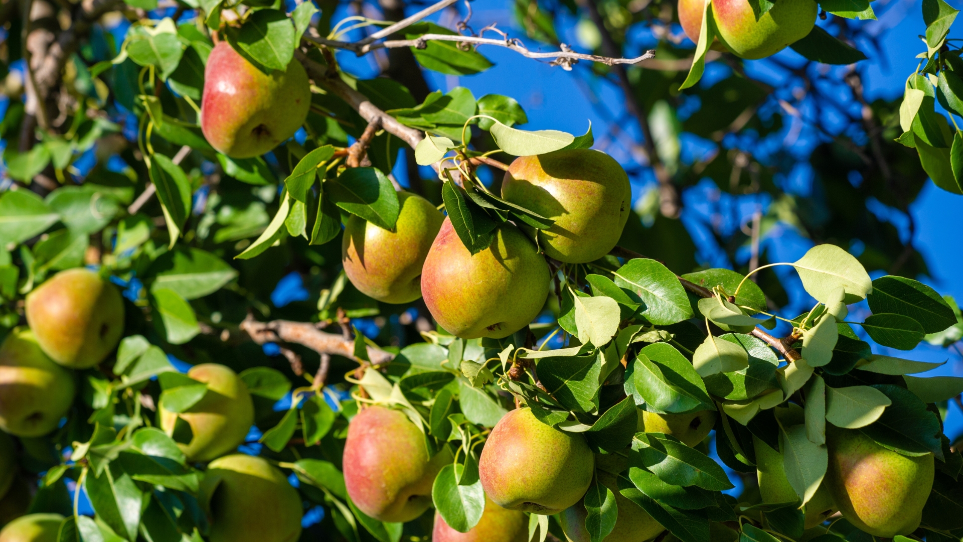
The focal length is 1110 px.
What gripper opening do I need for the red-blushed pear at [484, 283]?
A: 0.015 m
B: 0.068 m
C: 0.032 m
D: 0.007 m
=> B: 0.068 m
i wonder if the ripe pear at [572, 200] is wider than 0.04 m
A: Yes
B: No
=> A: Yes
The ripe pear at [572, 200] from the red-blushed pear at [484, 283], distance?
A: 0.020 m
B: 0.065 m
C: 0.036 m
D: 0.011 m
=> B: 0.065 m
